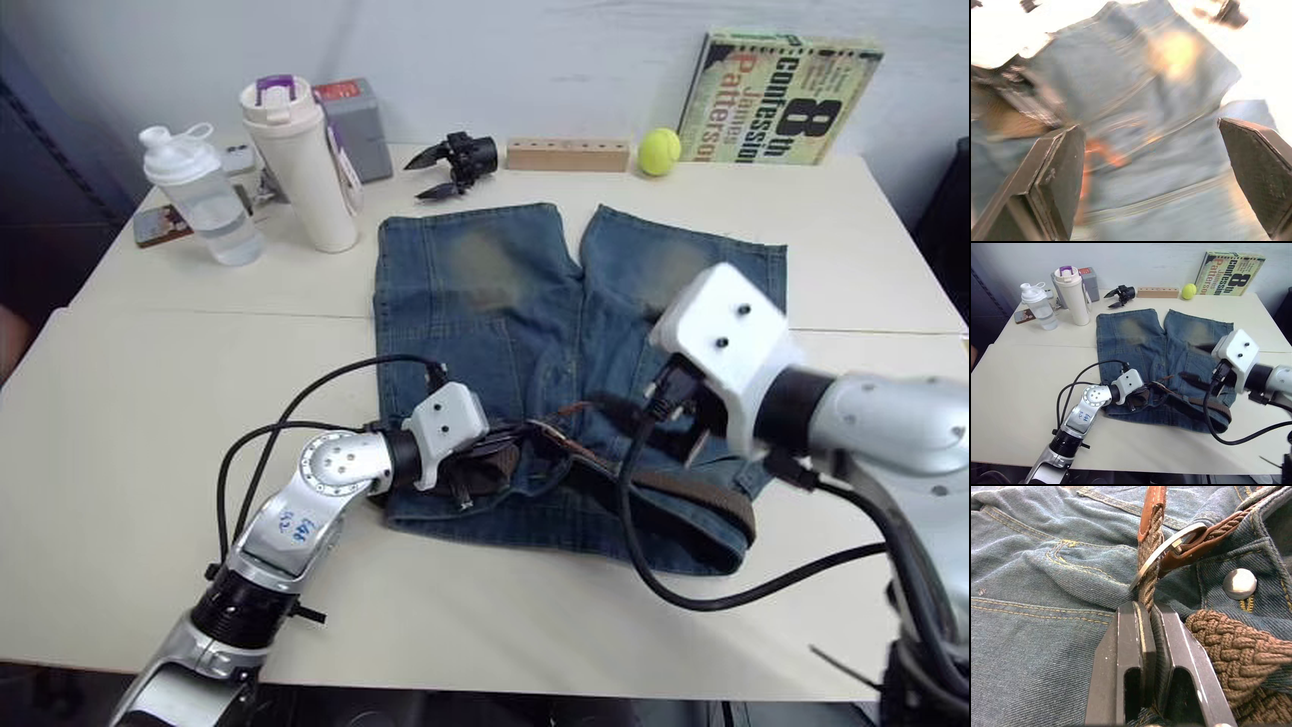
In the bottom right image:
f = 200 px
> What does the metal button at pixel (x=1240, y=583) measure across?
1.5 centimeters.
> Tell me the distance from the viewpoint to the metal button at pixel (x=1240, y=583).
9.6 centimeters.
